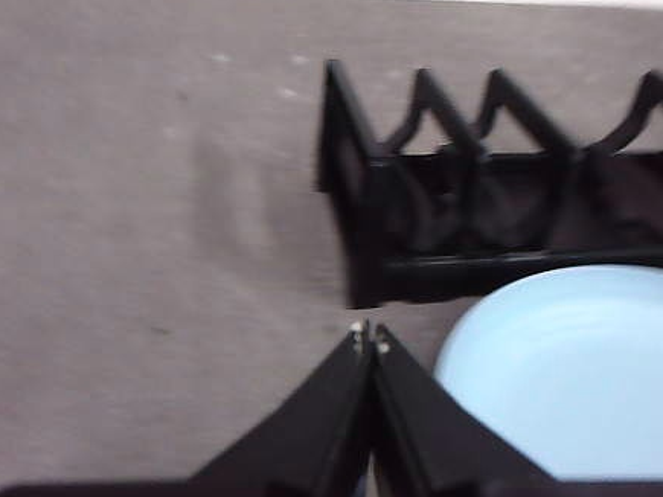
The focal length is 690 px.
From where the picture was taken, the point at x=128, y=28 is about sixty centimetres away.
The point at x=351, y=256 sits thirty-four centimetres from the camera.
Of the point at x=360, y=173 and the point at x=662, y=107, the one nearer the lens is the point at x=360, y=173.
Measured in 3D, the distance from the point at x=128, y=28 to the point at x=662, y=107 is forty-four centimetres.
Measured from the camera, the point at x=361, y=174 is thirty centimetres away.
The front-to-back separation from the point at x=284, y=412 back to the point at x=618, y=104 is forty-six centimetres.
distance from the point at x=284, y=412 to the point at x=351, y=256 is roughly twenty-four centimetres
